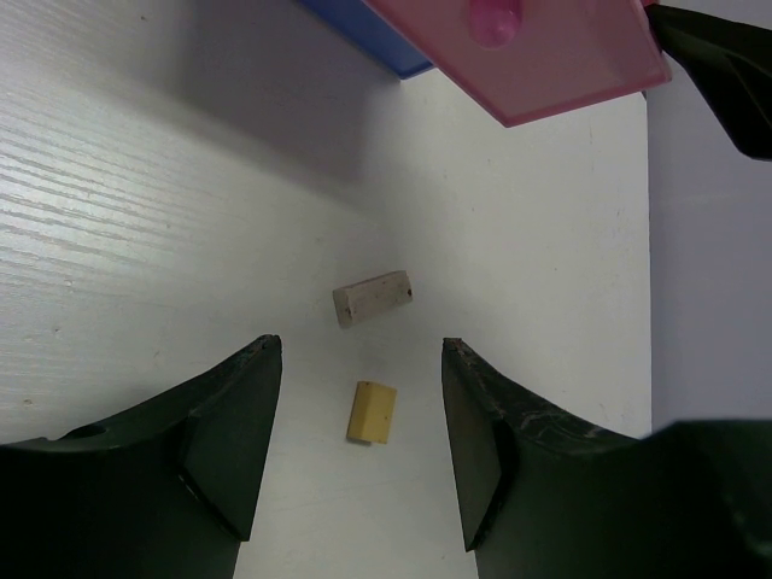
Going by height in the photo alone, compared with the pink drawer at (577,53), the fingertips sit lower.
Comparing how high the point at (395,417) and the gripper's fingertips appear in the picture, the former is lower.
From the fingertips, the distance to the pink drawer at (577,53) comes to 146 millimeters.
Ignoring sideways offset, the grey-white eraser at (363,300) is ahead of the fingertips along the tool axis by 84 millimeters.
